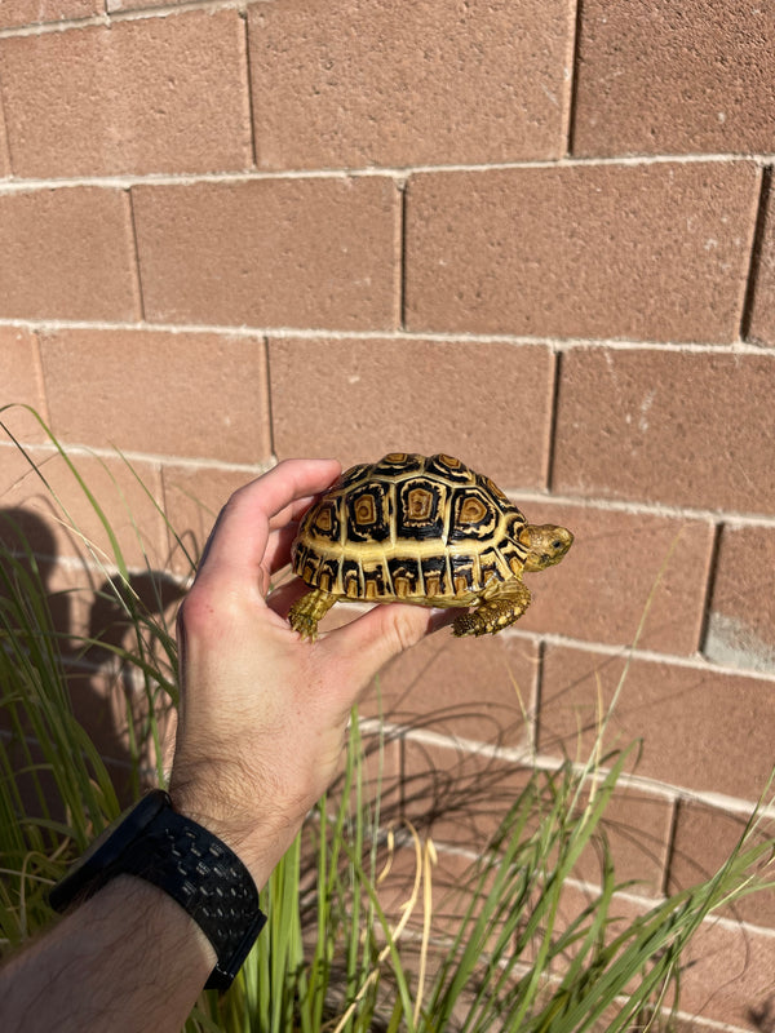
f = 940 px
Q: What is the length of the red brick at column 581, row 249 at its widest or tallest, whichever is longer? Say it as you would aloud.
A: Thirty-nine centimetres.
